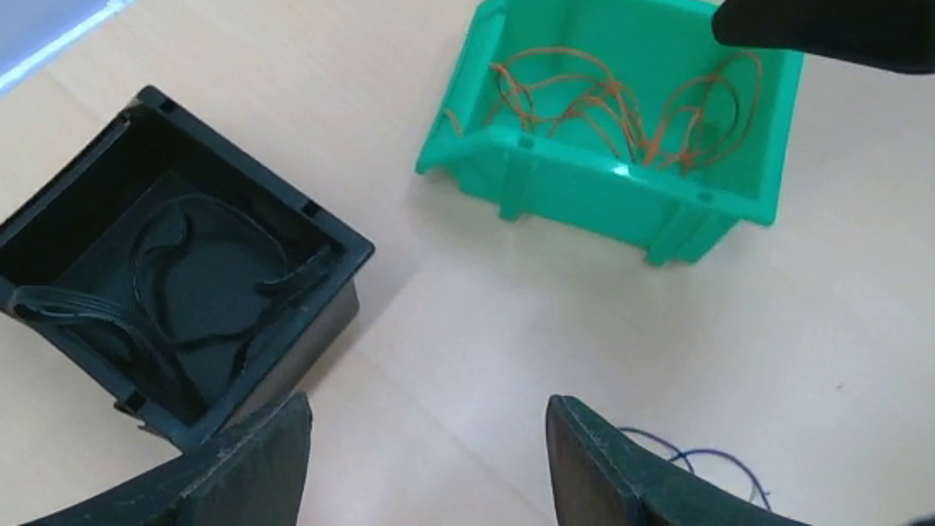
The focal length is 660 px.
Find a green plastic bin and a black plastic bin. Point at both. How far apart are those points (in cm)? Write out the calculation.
Green plastic bin: at (650, 32), depth ≈ 36.0 cm
Black plastic bin: at (171, 266), depth ≈ 36.3 cm
Difference in the image plane ≈ 29.7 cm
Depth difference = 36.3 - 36.0 = 0.3 cm
Distance = sqrt(difference in the image plane^2 + depth difference^2) = sqrt(29.7^2 + 0.3^2) = 29.7 cm
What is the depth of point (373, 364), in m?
0.35
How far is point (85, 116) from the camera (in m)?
0.39
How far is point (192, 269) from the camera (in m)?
0.36
